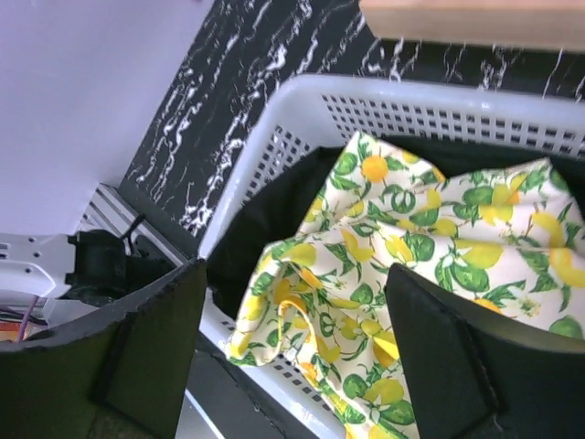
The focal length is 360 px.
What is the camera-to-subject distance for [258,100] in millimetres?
528

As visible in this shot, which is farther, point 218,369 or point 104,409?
point 218,369

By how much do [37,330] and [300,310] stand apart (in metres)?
0.70

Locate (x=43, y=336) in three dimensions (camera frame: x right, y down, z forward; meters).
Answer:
(-0.056, 0.025, 0.078)

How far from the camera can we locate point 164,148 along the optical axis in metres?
0.63

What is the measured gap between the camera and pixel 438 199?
0.27 m

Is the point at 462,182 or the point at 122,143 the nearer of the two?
the point at 462,182

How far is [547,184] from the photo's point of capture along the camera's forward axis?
22.1 centimetres

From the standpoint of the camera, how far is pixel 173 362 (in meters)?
0.11

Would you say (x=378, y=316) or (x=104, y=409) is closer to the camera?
(x=104, y=409)

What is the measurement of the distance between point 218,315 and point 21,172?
1.701 ft

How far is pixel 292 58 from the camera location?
510 millimetres

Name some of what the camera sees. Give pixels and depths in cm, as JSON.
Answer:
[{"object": "lemon-print cloth", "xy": [411, 238], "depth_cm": 23.8}]

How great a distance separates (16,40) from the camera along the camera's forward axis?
21.34 inches

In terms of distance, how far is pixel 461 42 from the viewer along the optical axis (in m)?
0.38

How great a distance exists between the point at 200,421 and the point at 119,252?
23.6cm

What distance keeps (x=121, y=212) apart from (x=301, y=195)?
0.47 metres

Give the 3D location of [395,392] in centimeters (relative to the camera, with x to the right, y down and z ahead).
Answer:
(6.5, 11.1, 23.4)
